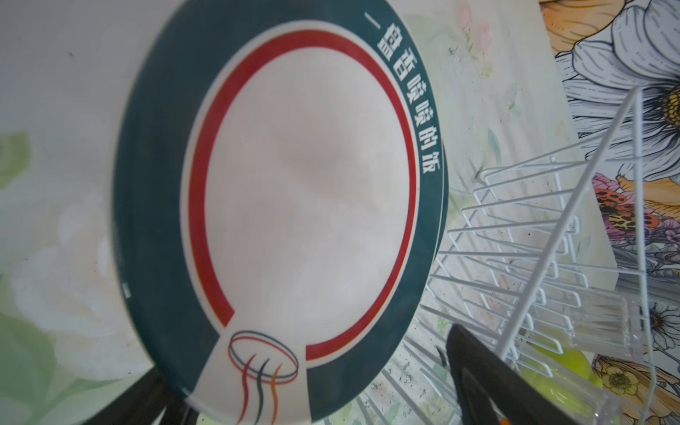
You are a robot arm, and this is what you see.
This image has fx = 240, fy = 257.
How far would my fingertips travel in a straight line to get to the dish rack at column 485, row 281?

303 millimetres

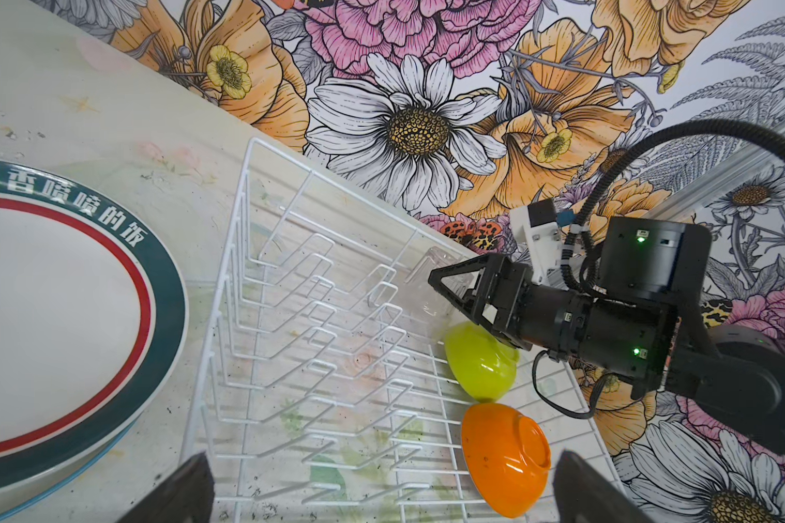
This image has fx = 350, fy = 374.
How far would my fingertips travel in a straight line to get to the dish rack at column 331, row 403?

246 millimetres

